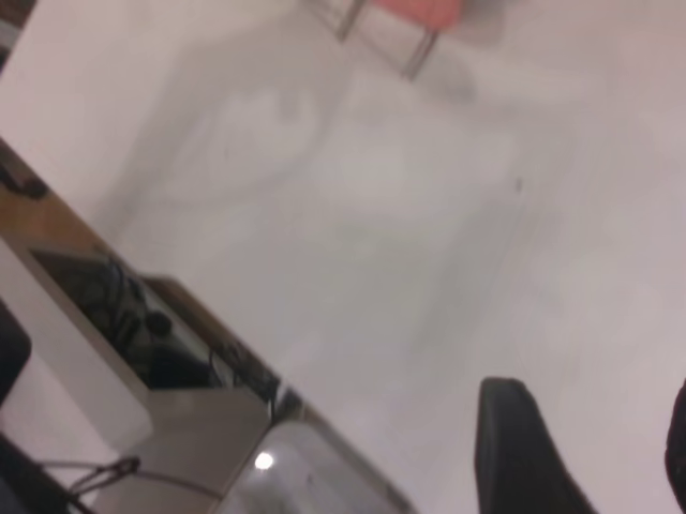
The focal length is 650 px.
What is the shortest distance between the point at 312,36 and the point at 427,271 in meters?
0.25

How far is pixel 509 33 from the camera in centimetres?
49.8

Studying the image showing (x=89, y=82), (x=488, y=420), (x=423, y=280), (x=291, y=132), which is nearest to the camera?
(x=488, y=420)

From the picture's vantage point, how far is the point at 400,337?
50.5cm

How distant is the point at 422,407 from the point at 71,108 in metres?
0.56

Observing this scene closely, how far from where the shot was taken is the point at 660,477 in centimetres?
39.9

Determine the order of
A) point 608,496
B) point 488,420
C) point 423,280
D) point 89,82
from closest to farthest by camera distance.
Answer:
point 488,420, point 608,496, point 423,280, point 89,82

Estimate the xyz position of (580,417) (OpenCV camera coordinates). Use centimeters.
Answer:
(15.9, 10.1, 42.9)

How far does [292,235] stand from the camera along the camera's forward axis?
576 mm

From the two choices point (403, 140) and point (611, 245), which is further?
point (403, 140)

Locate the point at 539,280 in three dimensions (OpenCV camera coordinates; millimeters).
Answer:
(141, 12, 456)

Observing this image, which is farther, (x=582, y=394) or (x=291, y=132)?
(x=291, y=132)

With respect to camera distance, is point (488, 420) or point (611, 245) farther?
point (611, 245)

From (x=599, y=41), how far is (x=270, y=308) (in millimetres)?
333

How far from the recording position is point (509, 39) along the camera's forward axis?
497 mm

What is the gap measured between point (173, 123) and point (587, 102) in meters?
0.41

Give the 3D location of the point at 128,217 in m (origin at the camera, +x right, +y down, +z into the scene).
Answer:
(-0.222, -0.047, 0.695)

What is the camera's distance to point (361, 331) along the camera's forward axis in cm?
52.4

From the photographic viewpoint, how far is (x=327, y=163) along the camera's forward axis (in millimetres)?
568

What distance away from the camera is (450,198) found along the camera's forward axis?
501 mm

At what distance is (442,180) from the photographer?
508 millimetres

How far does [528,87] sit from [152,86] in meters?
0.41

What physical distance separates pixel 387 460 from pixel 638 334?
0.20 m
